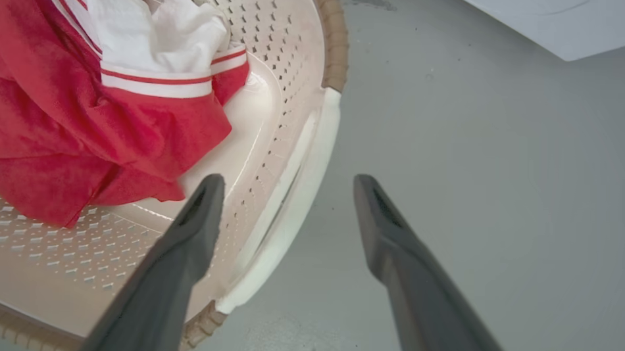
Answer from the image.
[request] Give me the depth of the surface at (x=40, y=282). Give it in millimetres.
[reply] approximately 174 mm
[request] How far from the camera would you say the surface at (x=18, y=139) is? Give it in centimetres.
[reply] approximately 21.2 cm
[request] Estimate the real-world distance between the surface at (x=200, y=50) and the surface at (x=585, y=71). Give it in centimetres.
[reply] approximately 37.5 cm
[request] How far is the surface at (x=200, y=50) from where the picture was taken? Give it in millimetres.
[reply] approximately 240 mm
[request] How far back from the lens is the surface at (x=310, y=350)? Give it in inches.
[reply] approximately 12.7 in
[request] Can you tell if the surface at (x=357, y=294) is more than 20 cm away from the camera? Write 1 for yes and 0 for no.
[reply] 1
